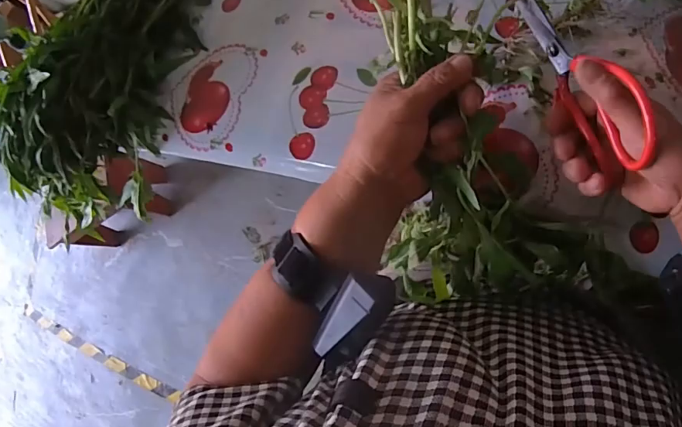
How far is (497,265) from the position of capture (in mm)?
337

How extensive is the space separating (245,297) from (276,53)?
0.841ft

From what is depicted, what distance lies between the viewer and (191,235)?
143.7 centimetres

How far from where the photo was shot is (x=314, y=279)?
1.093 feet

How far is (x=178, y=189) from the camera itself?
62.15 inches

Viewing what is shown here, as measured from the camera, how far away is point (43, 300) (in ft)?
6.02

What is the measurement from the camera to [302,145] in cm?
43.5

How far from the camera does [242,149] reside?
1.515 ft

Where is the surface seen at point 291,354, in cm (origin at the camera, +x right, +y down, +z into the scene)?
(-3.9, 10.3, 34.3)

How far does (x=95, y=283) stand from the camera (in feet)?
5.39

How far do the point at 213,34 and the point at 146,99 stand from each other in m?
0.10

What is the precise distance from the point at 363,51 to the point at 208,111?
17.2 cm

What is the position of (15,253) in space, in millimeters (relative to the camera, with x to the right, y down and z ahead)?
(-1701, 106, 2054)

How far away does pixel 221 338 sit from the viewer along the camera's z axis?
1.166 feet

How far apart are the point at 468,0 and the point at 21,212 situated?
2528mm

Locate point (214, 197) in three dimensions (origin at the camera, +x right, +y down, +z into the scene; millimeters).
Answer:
(-397, -61, 1467)
